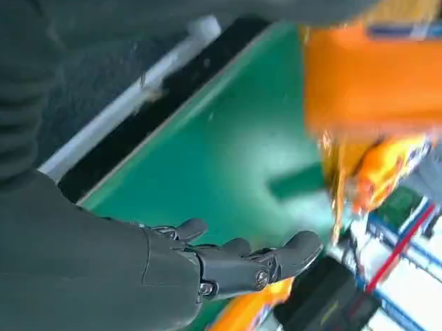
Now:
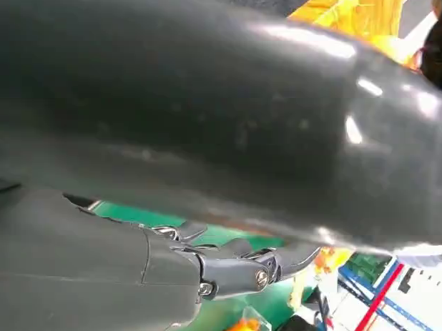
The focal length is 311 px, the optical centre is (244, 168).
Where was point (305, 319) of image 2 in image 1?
[335, 258]
